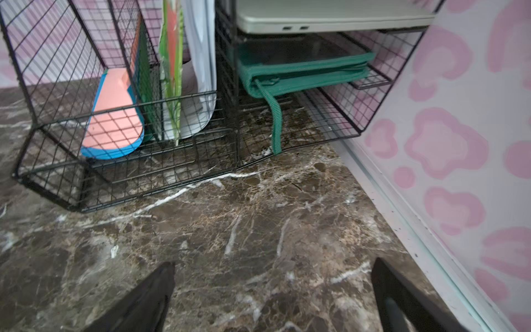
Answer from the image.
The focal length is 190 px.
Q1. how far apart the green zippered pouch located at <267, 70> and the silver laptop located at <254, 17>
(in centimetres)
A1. 5.3 cm.

